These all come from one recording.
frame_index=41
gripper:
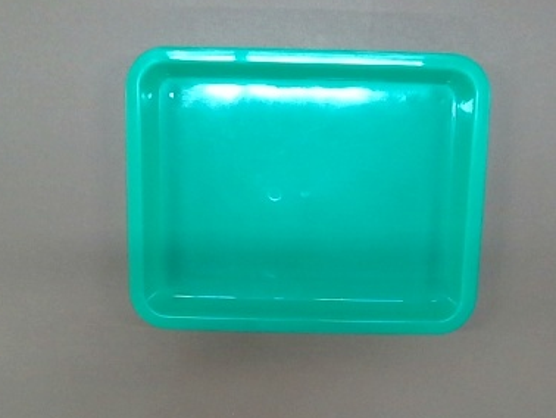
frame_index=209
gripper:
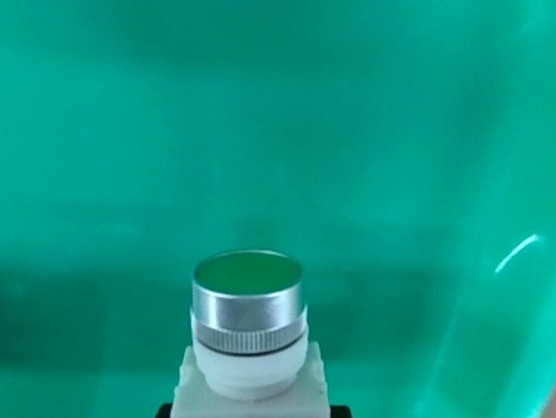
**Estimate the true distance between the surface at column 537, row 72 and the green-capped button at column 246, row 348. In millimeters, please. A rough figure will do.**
102

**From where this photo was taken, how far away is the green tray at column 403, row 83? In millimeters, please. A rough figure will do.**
150

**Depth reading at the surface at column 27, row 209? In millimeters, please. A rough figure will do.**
162

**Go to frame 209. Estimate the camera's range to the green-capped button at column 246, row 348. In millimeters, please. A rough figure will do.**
132

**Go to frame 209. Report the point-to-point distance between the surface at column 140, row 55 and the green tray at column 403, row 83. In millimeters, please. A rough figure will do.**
68

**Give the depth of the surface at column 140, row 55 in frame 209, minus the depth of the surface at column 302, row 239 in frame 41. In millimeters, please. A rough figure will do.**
-416

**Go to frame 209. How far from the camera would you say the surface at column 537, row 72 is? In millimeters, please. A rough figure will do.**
147

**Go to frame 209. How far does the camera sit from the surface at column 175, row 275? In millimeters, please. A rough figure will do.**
175

